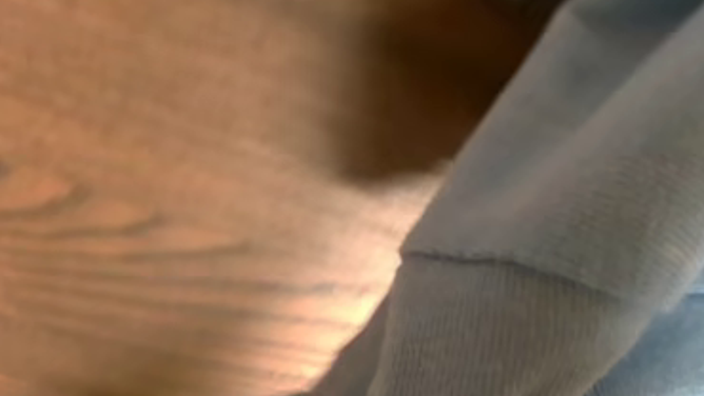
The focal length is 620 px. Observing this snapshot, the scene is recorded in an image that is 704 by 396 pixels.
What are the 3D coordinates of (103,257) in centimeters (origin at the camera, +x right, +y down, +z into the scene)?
(-9.6, 2.4, 24.6)

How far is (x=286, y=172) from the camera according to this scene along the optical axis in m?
0.21

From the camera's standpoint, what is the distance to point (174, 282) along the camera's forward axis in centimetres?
24.4

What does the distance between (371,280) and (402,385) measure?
0.14 metres

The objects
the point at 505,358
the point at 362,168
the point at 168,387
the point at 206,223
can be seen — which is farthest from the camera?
the point at 168,387

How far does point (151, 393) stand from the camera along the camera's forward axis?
27.9 centimetres

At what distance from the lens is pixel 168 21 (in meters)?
0.20

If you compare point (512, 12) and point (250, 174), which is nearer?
point (512, 12)

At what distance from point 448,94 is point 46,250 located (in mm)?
169

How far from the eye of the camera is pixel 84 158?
225 millimetres

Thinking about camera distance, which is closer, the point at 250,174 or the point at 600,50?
the point at 600,50

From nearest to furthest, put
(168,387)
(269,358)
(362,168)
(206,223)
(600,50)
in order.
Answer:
(600,50)
(362,168)
(206,223)
(269,358)
(168,387)

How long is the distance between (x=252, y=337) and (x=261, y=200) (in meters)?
0.07

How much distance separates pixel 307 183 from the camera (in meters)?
0.21

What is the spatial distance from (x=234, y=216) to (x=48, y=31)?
8.1 cm

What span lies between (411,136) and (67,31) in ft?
0.37

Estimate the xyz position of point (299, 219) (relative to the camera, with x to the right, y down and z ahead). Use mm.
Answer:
(-18, 8, 219)

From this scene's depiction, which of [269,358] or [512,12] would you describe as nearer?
[512,12]

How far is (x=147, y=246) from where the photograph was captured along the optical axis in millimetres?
239

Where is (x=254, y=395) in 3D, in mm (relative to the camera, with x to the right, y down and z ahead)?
(-42, 86, 266)

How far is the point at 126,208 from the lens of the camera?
232 mm

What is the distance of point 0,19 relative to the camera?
0.677 ft

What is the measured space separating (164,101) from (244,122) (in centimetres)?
2.7
